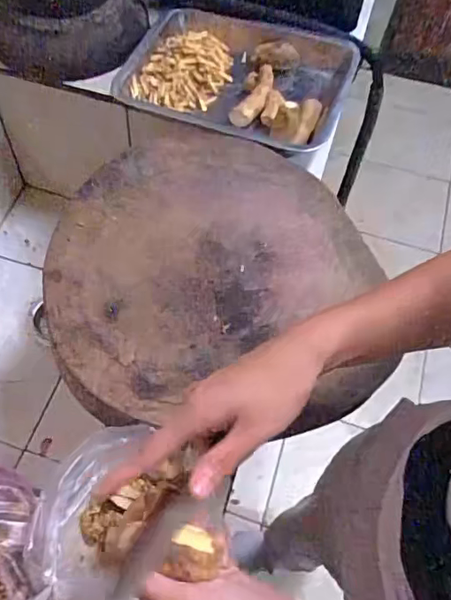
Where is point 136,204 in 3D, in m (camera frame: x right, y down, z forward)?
(-0.102, -0.109, 0.596)

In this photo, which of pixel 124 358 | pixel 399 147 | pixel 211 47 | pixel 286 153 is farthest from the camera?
pixel 399 147

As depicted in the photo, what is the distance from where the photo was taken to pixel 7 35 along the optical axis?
814 millimetres

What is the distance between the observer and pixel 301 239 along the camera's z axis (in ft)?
1.96

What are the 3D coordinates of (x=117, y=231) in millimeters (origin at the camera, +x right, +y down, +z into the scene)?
(-120, -76, 573)

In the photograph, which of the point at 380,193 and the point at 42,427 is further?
the point at 380,193

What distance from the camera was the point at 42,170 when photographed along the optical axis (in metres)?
0.94

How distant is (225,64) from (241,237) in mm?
357

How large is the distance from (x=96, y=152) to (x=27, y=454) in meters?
0.51

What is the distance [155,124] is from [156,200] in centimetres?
14.3

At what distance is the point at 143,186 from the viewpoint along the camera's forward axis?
2.007ft

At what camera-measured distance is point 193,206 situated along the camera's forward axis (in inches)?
23.73

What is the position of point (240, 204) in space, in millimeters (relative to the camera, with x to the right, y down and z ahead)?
(15, -111, 614)

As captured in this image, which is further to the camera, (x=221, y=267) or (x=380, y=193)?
(x=380, y=193)

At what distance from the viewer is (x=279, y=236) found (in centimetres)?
59.7

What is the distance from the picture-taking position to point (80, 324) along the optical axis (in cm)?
51.9

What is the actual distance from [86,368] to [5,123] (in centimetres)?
54.7

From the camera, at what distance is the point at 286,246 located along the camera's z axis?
0.59 metres

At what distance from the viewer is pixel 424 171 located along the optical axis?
1.89 meters

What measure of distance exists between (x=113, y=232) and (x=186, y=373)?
0.588ft

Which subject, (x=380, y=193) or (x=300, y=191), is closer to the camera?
(x=300, y=191)

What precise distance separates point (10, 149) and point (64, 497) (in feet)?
2.21

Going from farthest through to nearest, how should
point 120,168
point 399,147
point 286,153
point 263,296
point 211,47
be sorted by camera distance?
1. point 399,147
2. point 211,47
3. point 286,153
4. point 120,168
5. point 263,296
